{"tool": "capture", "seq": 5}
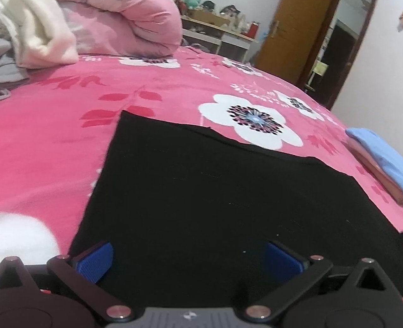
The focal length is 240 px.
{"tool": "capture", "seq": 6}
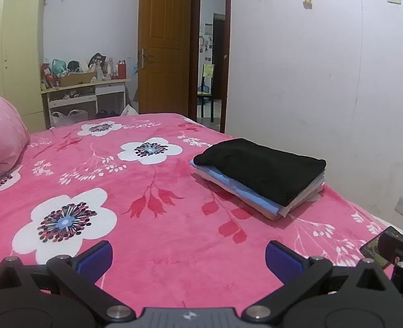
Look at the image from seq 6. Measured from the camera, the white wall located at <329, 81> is 120.2 centimetres away.
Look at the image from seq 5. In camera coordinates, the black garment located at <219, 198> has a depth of 23.9 centimetres.
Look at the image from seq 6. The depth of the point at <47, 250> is 35.9 centimetres.
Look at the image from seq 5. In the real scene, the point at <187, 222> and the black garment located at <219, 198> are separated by 5.3 centimetres, point to point.
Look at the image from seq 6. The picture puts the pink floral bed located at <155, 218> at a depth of 48.6 centimetres.
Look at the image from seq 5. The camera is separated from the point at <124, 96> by 40.5 centimetres.
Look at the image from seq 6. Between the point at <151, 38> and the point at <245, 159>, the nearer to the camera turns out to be the point at <245, 159>.
